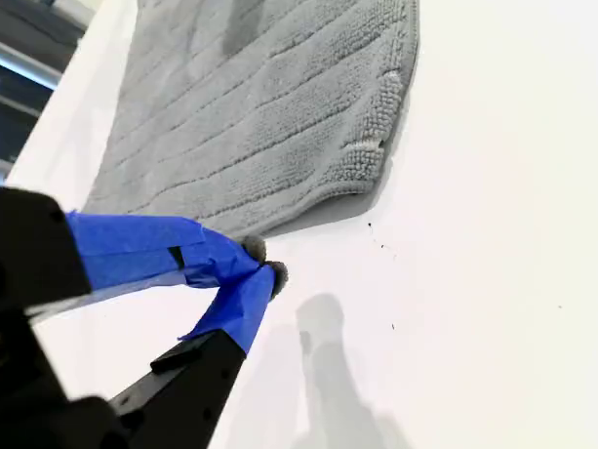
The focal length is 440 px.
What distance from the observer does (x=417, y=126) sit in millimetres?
153

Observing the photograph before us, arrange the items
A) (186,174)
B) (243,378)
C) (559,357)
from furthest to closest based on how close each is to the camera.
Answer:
(186,174), (243,378), (559,357)

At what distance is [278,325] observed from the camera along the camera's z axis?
0.174 meters

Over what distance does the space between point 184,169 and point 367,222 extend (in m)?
0.156

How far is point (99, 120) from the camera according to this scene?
474 mm

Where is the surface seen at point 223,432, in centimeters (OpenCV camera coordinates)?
(-3.0, 8.4, 17.8)

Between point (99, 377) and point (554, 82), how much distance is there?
275 millimetres

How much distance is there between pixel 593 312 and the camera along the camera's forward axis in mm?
101

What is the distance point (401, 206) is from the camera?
0.485 ft

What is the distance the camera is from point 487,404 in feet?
0.364

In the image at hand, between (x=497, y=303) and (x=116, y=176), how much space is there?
1.091ft

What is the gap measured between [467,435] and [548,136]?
82 mm

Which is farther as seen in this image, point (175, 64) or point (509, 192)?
point (175, 64)

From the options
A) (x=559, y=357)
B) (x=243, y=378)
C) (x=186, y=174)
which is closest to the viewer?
(x=559, y=357)

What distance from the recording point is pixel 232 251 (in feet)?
0.379

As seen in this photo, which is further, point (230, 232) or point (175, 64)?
point (175, 64)

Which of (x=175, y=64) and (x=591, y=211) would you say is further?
(x=175, y=64)

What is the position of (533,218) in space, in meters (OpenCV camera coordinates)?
(0.062, -0.002, 0.117)

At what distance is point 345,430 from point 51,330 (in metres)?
0.310

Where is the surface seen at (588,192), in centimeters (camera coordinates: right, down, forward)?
(7.2, -0.8, 10.9)

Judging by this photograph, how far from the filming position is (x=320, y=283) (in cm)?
16.4

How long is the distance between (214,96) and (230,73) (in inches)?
0.71

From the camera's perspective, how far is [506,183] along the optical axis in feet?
0.408
